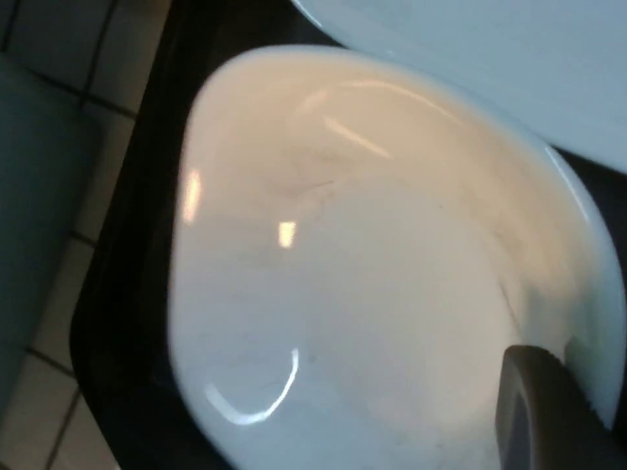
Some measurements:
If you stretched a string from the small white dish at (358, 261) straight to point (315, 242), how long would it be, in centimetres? Just about 1.1 cm.
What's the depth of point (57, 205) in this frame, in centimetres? Somewhere near 18.9 cm.
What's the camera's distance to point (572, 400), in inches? Estimated at 3.7 in.
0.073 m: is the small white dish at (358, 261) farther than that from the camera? yep
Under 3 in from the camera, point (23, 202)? nope
